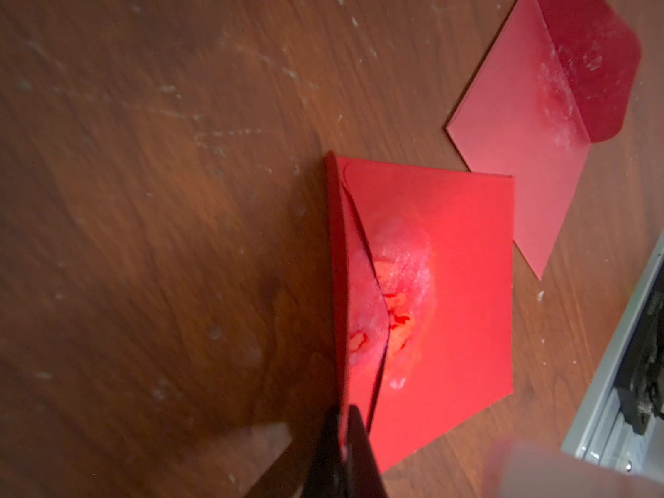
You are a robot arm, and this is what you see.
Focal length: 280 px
How far do I shift left or right to line up with the red envelope at column 421, row 223? Tell me briefly.
Answer: About 0.029 meters to the right.
Forward gap along the gripper's axis between gripper tips and the red envelope at column 421, row 223? Tell me briefly.
Answer: Close to 0.039 meters.
